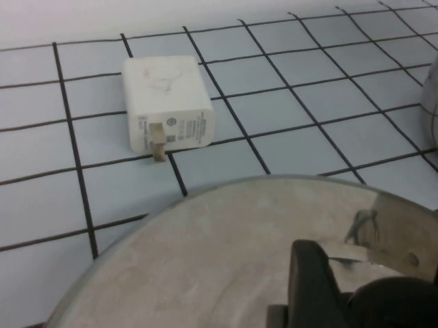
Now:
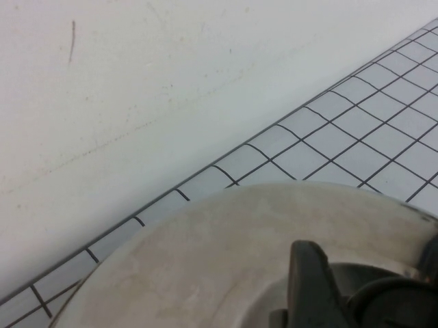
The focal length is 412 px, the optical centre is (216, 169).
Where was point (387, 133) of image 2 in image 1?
out of view
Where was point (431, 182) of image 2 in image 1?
out of view
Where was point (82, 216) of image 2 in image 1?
out of view
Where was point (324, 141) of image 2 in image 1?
out of view
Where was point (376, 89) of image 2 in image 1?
out of view
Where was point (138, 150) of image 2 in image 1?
out of view
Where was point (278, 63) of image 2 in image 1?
out of view
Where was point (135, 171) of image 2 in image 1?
out of view
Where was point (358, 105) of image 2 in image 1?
out of view
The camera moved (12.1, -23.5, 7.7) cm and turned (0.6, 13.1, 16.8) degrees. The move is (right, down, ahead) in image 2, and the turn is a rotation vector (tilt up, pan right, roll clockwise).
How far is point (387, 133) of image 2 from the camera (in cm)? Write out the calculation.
Match in image 1: out of view, so can't triangulate
Depth by eye ~ 49.2 cm
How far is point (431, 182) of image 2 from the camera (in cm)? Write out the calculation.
Match in image 1: out of view, so can't triangulate
Depth by eye ~ 43.6 cm
